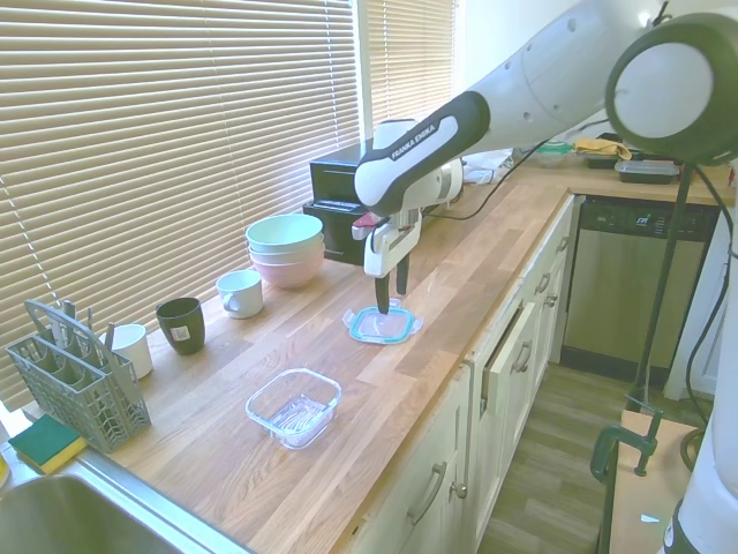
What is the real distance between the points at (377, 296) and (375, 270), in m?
0.091
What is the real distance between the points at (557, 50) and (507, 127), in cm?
9.0
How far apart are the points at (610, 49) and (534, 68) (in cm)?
7.4
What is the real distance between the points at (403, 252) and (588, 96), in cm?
45.3
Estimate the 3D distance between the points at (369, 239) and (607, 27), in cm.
43.7
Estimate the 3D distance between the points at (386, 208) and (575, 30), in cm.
31.2
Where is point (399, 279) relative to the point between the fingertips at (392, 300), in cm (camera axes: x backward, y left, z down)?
-2.1, -1.5, -4.2
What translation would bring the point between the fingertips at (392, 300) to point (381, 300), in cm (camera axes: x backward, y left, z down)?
5.2, 2.5, -0.3
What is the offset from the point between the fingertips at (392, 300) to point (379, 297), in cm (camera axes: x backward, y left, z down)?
5.6, 2.7, -0.9
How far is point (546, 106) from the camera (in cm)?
48.1
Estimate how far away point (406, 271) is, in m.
0.921
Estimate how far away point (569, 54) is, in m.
0.437
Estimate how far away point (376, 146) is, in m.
0.755
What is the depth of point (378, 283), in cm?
83.4
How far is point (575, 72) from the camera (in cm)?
44.0
